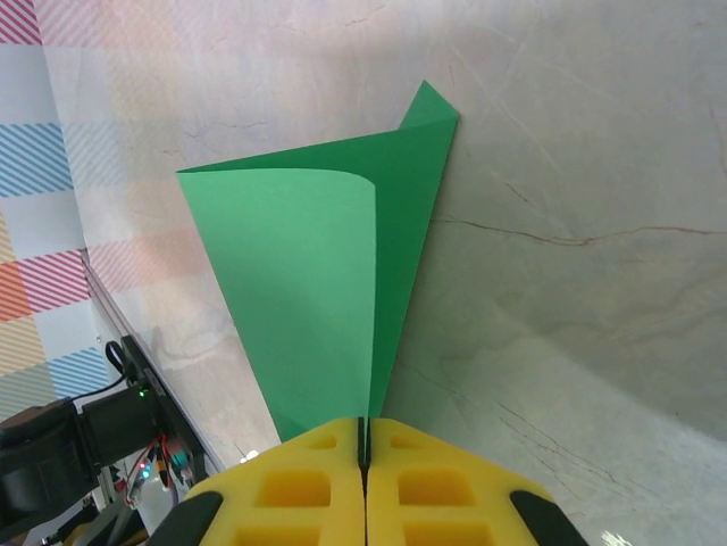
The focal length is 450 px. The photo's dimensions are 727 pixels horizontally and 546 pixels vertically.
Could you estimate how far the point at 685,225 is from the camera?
7.9 centimetres

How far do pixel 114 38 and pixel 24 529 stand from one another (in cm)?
37.5

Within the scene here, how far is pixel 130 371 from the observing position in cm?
48.5

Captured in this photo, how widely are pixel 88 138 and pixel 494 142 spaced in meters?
0.441

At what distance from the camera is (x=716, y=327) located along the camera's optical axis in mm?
79

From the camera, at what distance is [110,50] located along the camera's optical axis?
30.2 centimetres

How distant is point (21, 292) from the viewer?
610 millimetres

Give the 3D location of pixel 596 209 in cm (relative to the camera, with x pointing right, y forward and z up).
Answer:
(4.8, 8.9, 1.3)

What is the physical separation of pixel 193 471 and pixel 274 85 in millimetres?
352

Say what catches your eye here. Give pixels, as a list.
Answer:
- paper [308, 286]

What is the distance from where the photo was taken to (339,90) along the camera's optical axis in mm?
138

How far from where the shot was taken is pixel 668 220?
8.0cm

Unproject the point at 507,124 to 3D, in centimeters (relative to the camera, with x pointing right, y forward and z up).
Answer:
(3.3, 9.9, 3.3)

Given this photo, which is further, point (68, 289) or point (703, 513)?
point (68, 289)

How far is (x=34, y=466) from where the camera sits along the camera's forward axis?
1.152 ft

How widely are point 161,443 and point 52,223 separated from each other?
1.195ft

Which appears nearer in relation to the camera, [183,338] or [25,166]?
[183,338]

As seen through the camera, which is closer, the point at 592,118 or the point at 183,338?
the point at 592,118
